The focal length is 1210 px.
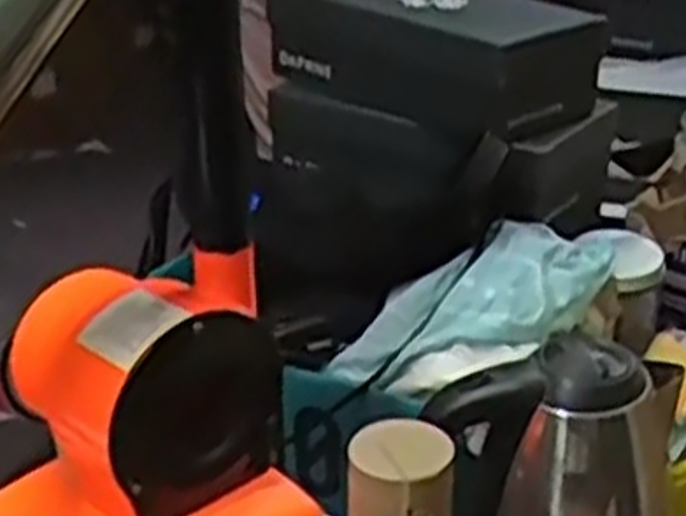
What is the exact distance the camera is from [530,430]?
88.3 centimetres

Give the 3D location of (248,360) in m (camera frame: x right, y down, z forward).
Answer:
(-0.056, 0.062, 0.747)

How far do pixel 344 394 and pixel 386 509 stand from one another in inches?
10.20

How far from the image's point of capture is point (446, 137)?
110.0cm

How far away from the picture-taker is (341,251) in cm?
106.0

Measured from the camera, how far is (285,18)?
46.45 inches

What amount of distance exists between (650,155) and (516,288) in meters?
0.88

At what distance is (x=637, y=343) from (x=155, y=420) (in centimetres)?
59.1

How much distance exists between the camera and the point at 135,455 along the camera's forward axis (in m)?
0.72

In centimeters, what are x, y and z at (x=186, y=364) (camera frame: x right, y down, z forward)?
(-8.9, 6.2, 72.0)

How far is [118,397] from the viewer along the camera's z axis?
70.5 centimetres

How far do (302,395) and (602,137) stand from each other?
389 mm

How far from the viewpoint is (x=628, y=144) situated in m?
1.81

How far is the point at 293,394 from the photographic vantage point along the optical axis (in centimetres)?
100.9

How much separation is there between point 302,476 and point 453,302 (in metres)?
0.20

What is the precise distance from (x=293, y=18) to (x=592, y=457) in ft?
1.71

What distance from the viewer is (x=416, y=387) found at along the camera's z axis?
95.6 cm

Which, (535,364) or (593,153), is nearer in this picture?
(535,364)

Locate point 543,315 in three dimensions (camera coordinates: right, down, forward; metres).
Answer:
(0.163, 0.047, 0.983)
